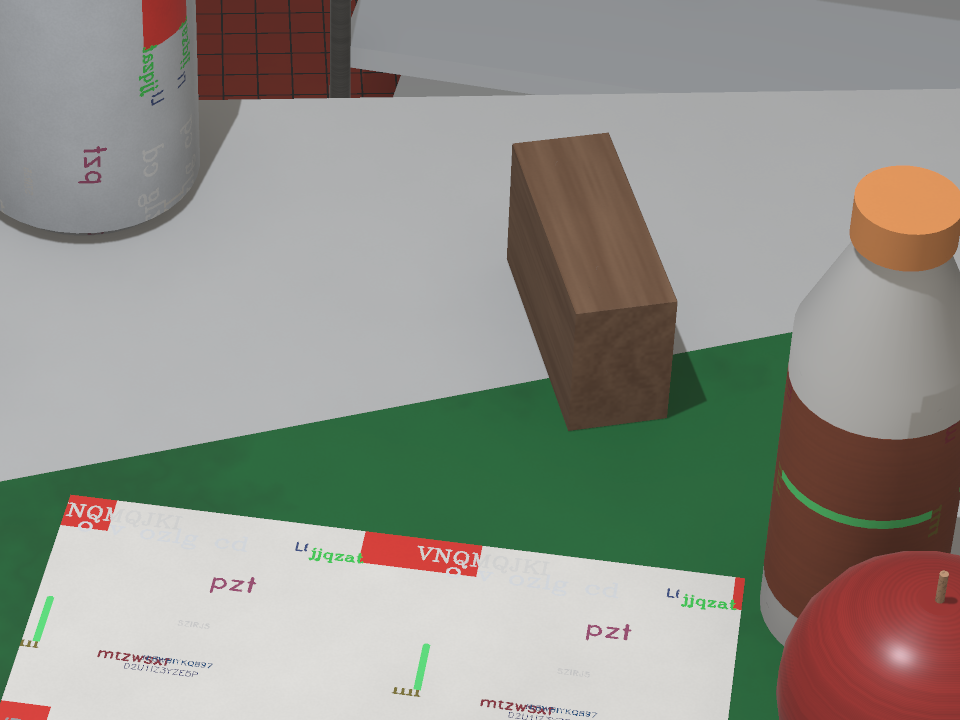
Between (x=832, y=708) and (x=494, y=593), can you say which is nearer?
(x=832, y=708)

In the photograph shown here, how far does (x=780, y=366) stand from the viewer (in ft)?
3.683

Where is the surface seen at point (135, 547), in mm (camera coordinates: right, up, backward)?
(-105, -57, -1050)

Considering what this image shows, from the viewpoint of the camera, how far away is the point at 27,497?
3.496ft

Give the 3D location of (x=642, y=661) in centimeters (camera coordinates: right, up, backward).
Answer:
(4.8, -9.0, -102.2)

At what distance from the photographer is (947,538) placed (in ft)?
3.288

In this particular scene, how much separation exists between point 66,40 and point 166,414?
0.407 ft

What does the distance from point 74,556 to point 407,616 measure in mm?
104

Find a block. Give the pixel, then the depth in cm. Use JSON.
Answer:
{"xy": [590, 281], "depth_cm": 107.4}

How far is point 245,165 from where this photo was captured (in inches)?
46.99

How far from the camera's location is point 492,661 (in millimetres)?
1020

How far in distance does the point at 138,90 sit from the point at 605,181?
0.155m

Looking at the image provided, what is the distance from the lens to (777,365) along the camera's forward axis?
1.123m

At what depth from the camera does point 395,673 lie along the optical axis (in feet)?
3.329

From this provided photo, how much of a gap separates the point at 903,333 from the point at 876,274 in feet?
0.059

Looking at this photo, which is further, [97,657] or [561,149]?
[561,149]

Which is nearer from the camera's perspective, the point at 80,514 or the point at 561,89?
the point at 80,514

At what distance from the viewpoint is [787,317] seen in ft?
3.748
